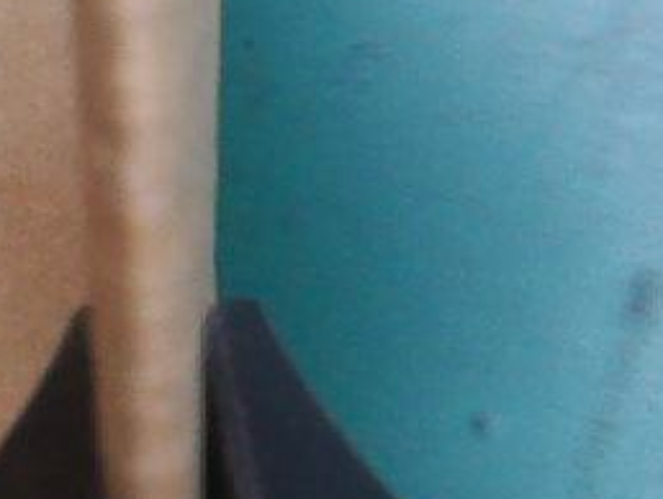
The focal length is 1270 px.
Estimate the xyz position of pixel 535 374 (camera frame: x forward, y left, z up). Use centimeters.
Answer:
(26.0, -3.8, -2.3)

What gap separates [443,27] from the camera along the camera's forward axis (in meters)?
0.25

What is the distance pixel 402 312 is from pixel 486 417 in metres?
0.03

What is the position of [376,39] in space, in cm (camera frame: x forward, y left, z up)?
(25.0, -0.9, 4.1)

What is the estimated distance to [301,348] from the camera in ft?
0.86

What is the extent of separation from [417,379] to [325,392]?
0.02 meters

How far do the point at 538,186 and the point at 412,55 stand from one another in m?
0.03

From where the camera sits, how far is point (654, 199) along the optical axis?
0.25m

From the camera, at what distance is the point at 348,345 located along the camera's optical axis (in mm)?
262

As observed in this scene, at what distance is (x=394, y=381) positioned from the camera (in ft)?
0.86

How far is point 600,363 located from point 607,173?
3.6 centimetres

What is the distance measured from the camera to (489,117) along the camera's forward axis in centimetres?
25.2

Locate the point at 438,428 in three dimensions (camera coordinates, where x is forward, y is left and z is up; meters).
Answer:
(0.263, -0.020, -0.034)

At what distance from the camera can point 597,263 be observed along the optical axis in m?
0.26

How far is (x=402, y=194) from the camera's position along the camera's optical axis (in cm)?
25.6

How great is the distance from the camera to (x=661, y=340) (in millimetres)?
257

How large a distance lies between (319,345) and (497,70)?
0.07 metres
